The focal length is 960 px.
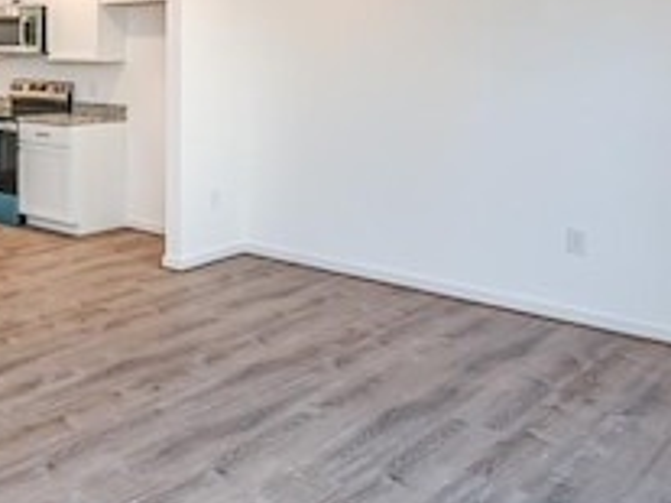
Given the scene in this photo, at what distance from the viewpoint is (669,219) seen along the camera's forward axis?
5663 mm

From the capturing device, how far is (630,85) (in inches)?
222

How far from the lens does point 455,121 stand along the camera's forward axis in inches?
245

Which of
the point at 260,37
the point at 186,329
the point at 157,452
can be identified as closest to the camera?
the point at 157,452

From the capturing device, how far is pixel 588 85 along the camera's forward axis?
576 centimetres

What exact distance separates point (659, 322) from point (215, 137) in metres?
2.87

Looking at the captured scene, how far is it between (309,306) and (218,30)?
214 cm

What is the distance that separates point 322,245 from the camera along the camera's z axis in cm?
685

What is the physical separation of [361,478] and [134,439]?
838 millimetres

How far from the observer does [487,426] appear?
4.28 m

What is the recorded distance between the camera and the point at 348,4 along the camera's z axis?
6.46 m

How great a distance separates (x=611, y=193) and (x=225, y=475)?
3.10 meters

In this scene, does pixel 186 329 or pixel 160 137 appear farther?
pixel 160 137

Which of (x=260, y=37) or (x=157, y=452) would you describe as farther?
(x=260, y=37)

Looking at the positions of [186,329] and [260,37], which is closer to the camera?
[186,329]

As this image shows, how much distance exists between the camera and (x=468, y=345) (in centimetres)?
537

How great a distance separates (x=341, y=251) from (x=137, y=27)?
2.51m

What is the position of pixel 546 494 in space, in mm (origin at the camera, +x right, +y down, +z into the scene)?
(661, 815, 3726)

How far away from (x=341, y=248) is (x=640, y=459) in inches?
116

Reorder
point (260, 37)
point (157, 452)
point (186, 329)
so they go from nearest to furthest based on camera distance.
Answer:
point (157, 452) < point (186, 329) < point (260, 37)

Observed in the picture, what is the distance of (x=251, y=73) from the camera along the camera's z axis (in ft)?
22.9

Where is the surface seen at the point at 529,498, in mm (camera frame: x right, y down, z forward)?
(603, 821, 3685)

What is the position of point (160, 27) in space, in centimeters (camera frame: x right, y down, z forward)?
(-136, -177, 750)
